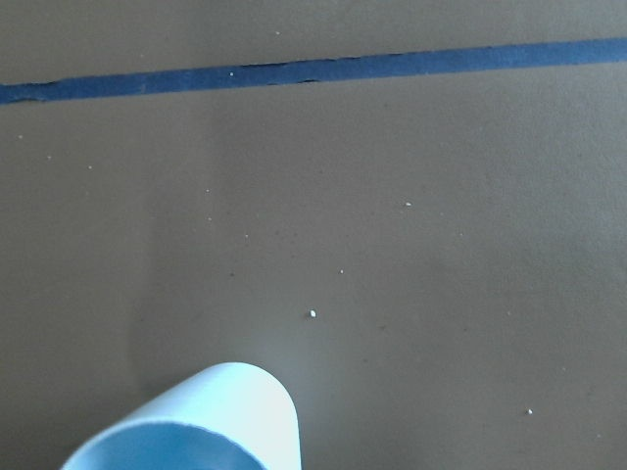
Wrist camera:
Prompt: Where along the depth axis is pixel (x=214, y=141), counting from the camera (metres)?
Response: I'd estimate 0.208 m.

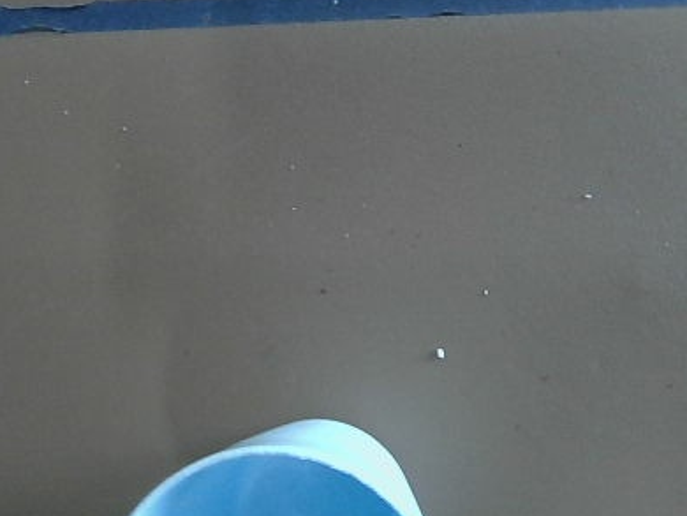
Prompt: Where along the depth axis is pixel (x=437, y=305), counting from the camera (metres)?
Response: I'd estimate 0.254 m.

